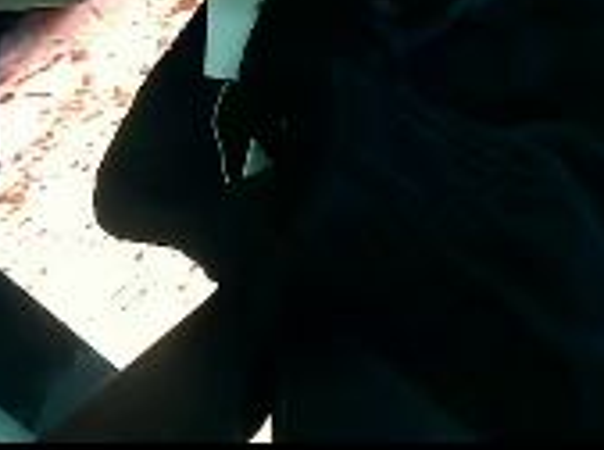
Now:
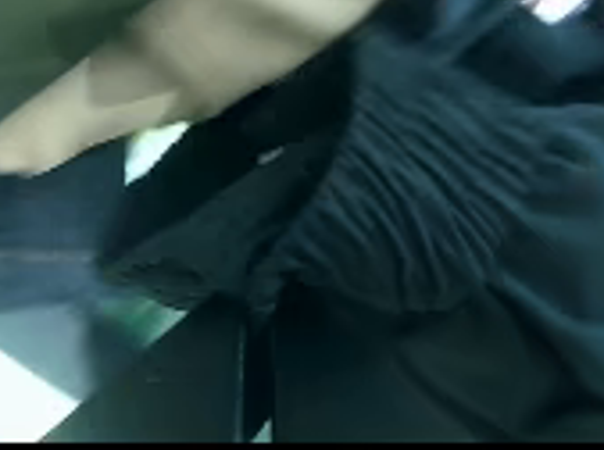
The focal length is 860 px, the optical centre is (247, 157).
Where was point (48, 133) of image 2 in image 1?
out of view
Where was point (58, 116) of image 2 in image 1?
out of view
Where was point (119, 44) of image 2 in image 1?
out of view
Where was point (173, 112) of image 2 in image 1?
out of view
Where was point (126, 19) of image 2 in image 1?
out of view
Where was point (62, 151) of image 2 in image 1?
out of view
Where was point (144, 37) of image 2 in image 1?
out of view
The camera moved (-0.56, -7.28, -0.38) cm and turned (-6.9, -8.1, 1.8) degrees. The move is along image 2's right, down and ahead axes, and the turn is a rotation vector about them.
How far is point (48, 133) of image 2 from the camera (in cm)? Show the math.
In image 1: out of view, so can't triangulate
Depth ≈ 26.8 cm
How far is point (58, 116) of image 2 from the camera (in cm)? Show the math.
In image 1: out of view, so can't triangulate
Depth ≈ 26.7 cm
